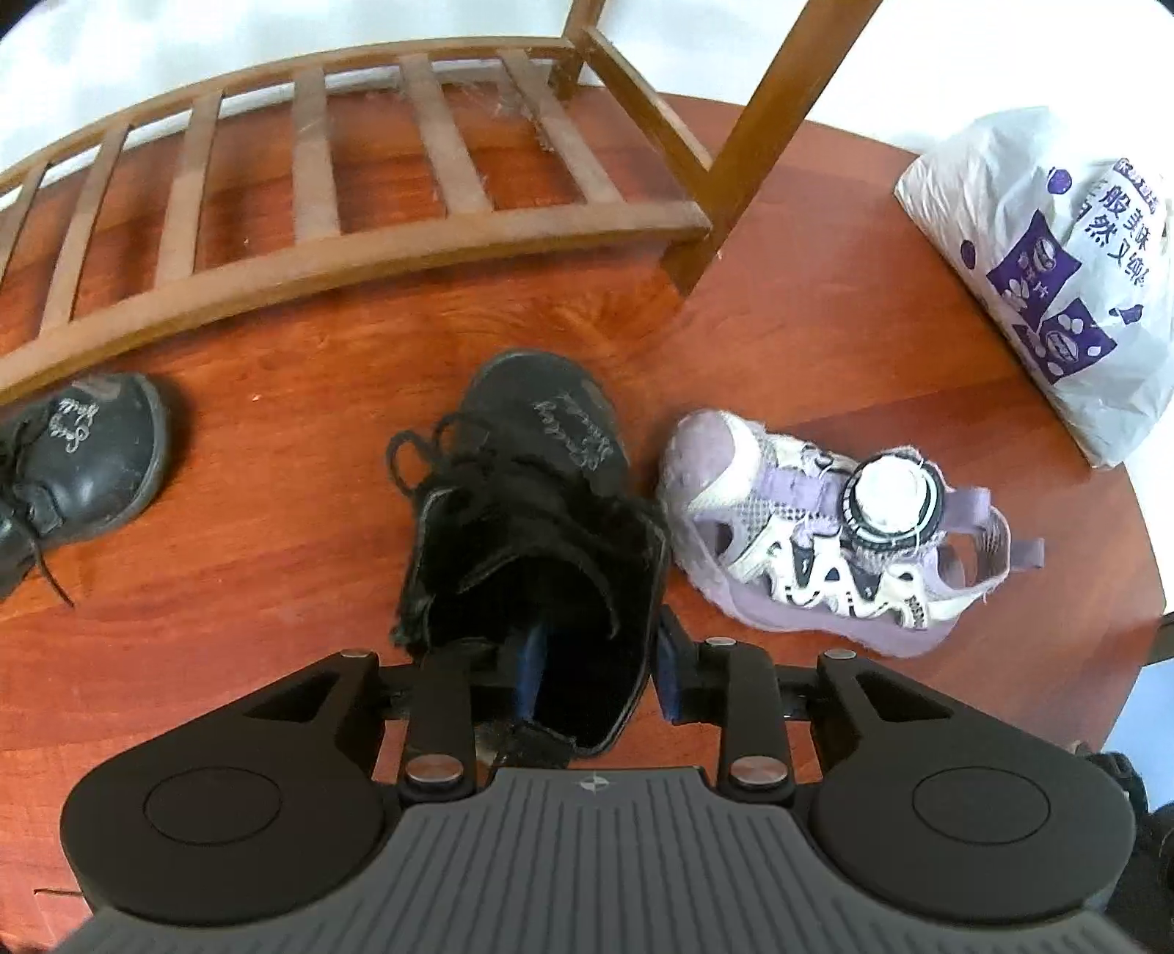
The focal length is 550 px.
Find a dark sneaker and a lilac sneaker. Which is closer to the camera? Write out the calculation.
Dark sneaker: at (572, 607), depth ≈ 13.0 cm
Lilac sneaker: at (792, 534), depth ≈ 22.1 cm
Depths: 13.0 < 22.1
Answer: dark sneaker
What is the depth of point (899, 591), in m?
0.211
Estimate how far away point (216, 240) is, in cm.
24.2
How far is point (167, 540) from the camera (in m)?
0.183
